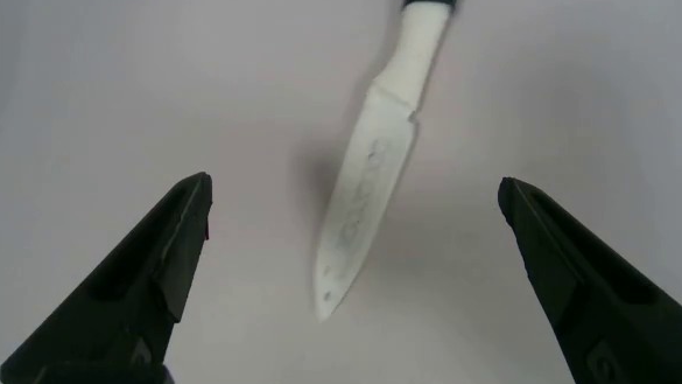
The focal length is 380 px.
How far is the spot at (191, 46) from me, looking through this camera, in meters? It's roughly 0.21 meters from the lens.
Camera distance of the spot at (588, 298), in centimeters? Somewhere near 8 centimeters.
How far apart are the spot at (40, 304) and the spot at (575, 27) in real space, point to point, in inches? Somewhere around 13 inches.
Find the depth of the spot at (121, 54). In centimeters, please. It's roughly 21 centimeters from the lens.
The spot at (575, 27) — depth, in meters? Estimated at 0.20 meters.
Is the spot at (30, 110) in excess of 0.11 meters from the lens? Yes
